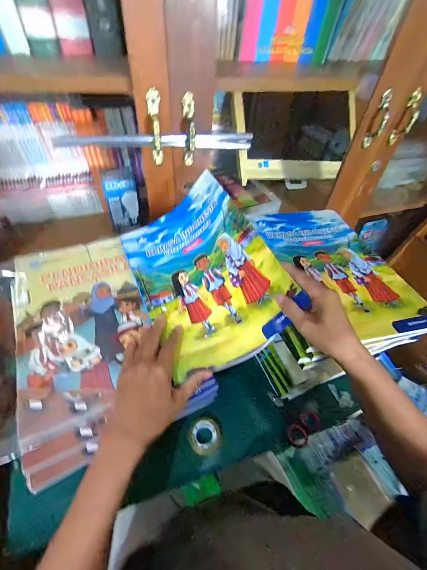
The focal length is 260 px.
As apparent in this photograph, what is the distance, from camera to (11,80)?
48.6 cm

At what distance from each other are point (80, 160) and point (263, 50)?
19.34 inches

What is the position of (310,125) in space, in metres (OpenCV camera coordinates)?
(0.426, -0.702, 1.137)

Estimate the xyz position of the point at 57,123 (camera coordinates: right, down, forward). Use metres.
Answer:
(-0.342, -0.353, 0.564)

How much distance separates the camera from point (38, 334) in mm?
337

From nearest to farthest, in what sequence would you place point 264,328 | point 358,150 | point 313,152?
point 264,328 → point 358,150 → point 313,152

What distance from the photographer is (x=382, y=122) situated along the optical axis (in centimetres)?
55.4

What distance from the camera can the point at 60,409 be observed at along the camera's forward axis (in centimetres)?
28.0

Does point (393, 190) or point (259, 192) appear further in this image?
point (393, 190)

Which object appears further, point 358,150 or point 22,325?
point 358,150

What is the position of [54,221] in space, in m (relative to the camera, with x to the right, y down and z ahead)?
(-0.429, -0.173, 0.697)

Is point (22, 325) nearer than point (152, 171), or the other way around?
point (22, 325)

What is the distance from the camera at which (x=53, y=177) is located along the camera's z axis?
636 mm

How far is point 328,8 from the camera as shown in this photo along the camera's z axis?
0.547m

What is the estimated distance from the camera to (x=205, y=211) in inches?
17.05

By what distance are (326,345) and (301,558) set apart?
0.360m

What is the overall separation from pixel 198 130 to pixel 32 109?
364 millimetres

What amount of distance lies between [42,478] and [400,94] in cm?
91.7

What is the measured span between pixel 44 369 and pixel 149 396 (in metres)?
0.146

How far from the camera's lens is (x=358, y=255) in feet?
1.442

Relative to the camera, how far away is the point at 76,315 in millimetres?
363

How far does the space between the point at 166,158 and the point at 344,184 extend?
482 millimetres

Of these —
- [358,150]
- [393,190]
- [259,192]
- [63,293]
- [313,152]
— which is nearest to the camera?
[63,293]
